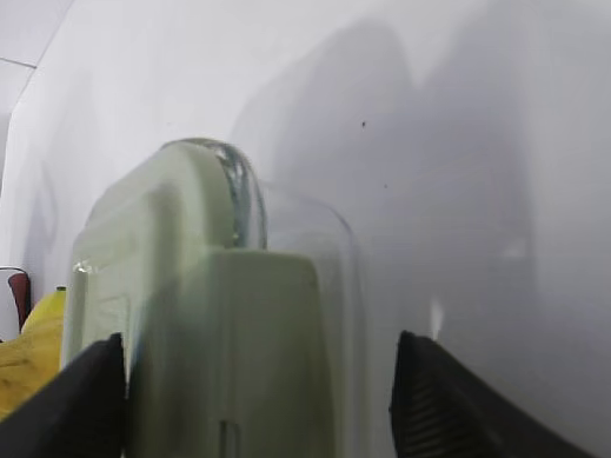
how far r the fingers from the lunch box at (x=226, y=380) 1.7 cm.
